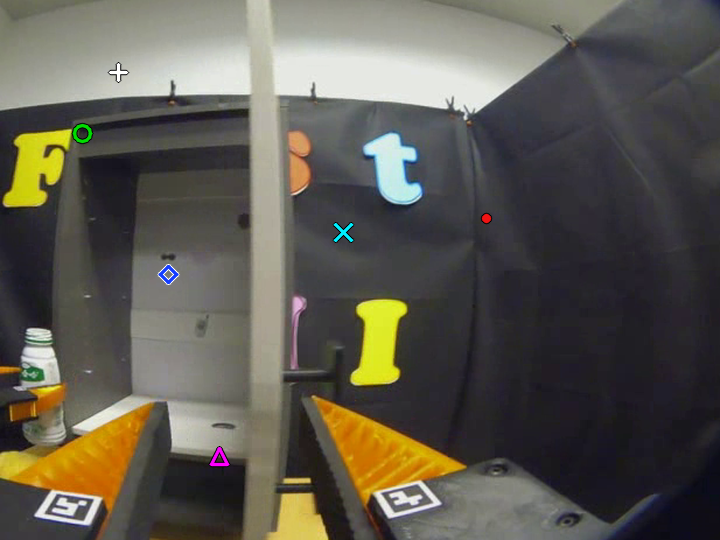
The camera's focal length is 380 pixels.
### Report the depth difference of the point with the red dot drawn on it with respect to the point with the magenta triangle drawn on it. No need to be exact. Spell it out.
Sixty-four centimetres.

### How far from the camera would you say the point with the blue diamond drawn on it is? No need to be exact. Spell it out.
Seventy-four centimetres.

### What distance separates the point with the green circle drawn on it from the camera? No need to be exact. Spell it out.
Forty-seven centimetres.

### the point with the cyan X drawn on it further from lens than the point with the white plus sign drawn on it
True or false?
False.

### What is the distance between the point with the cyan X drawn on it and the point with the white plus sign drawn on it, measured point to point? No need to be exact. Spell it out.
One hundred thirty-six centimetres.

